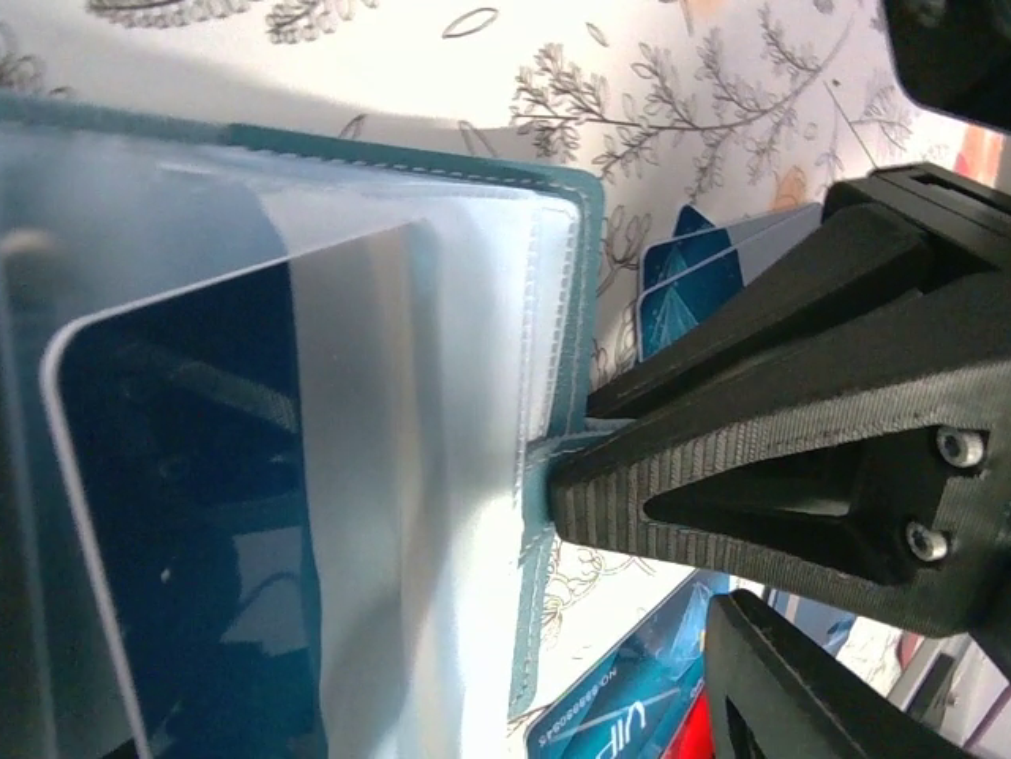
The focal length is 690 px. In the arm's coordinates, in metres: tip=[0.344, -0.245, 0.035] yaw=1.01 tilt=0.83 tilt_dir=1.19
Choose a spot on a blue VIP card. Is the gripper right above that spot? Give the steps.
Blue VIP card: at (616, 715)
Where the gripper would land: (445, 567)
Offset right in the picture ≈ 0.057 m
Offset up in the picture ≈ -0.073 m
Picture right, in the arm's axes = (cos(yaw), sin(yaw)) = (cos(1.01), sin(1.01)) = (0.532, 0.847)
Picture up, in the arm's axes = (-sin(yaw), cos(yaw)) = (-0.847, 0.532)
Move = offset right × picture right + offset up × picture up = 0.057 × (0.532, 0.847) + (-0.073) × (-0.847, 0.532) = (0.092, 0.009) m
Target = tip + move = (0.344, -0.245) + (0.092, 0.009) = (0.436, -0.236) m
Distance to move = √(0.092² + 0.009²) = 0.092 m
Lined up (within 0.02 m)? 0.092 ≥ 0.02, so no
